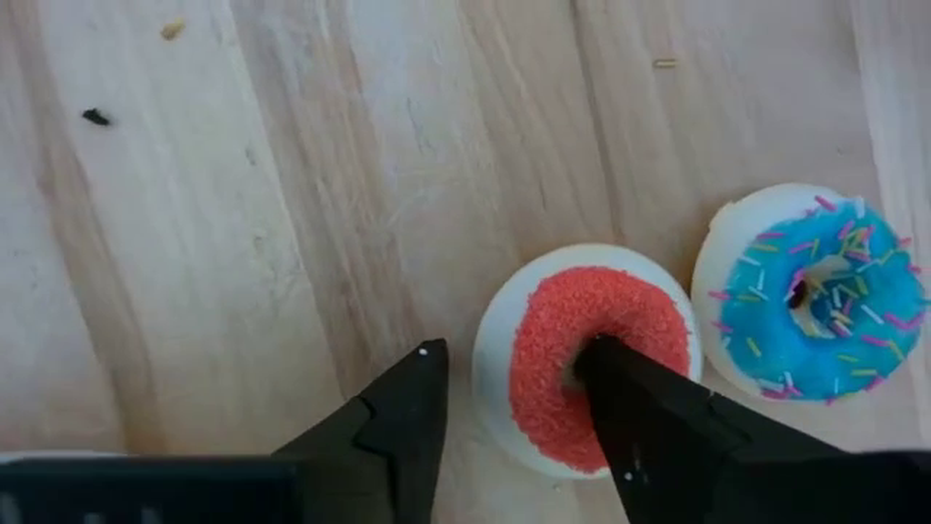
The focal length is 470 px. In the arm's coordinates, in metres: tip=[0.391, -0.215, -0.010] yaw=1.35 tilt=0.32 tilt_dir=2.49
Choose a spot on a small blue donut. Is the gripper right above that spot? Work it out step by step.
Small blue donut: at (808, 309)
Where the gripper would land: (513, 348)
Error right in the image ~ 0.065 m
Error up in the image ~ 0.010 m
Image right, in the arm's axes = (cos(yaw), sin(yaw)) = (cos(1.35), sin(1.35)) = (0.219, 0.976)
Image up, in the arm's axes = (-sin(yaw), cos(yaw)) = (-0.976, 0.219)
Move = error right * image right + error up * image up = 0.065 * (0.219, 0.976) + 0.010 * (-0.976, 0.219) = (0.004, 0.066) m
Target = tip + move = (0.391, -0.215) + (0.004, 0.066) = (0.395, -0.149) m
Distance to move = sqrt(0.004**2 + 0.066**2) = 0.066 m
Lined up (within 0.02 m)? 0.066 >= 0.02, so no
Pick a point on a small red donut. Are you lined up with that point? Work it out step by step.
Small red donut: at (547, 323)
Where the gripper would land: (513, 348)
Error right in the image ~ 0.002 m
Error up in the image ~ 0.009 m
Image right, in the arm's axes = (cos(yaw), sin(yaw)) = (cos(1.35), sin(1.35)) = (0.219, 0.976)
Image up, in the arm's axes = (-sin(yaw), cos(yaw)) = (-0.976, 0.219)
Move = error right * image right + error up * image up = 0.002 * (0.219, 0.976) + 0.009 * (-0.976, 0.219) = (-0.008, 0.004) m
Target = tip + move = (0.391, -0.215) + (-0.008, 0.004) = (0.383, -0.211) m
Distance to move = sqrt((-0.008)**2 + 0.004**2) = 0.009 m
Lined up (within 0.02 m)? 0.009 < 0.02, so yes
